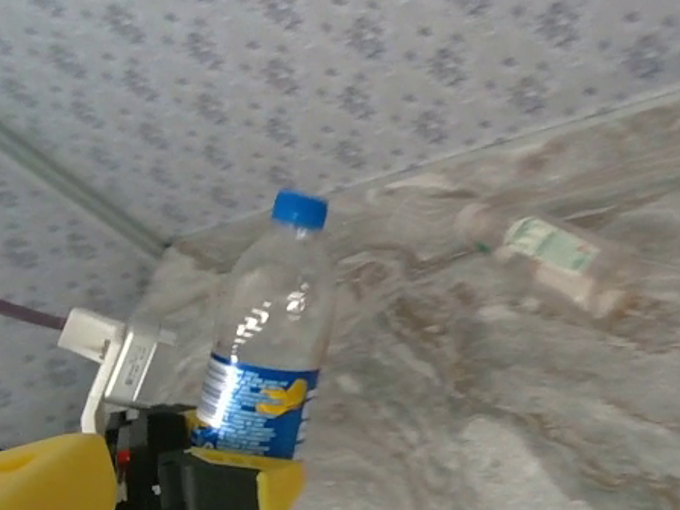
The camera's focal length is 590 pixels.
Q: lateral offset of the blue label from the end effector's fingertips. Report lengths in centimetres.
7.6 to the left
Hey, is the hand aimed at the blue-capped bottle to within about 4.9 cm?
No
